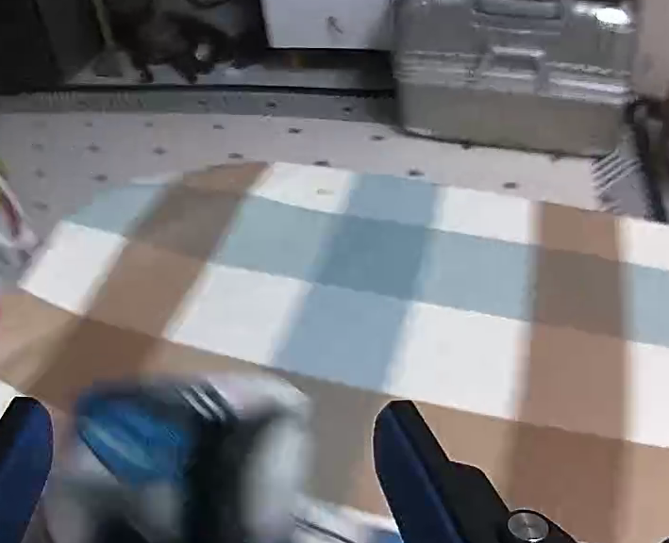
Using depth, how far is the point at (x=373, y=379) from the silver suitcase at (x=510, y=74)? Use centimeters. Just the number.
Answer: 81.5
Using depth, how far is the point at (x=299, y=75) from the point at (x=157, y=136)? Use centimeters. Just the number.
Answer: 34.0
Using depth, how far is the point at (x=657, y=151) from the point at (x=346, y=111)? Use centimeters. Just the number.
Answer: 59.6
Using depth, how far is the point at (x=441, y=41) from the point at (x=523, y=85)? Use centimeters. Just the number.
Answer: 15.2
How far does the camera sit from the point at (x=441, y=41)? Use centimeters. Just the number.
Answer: 88.4
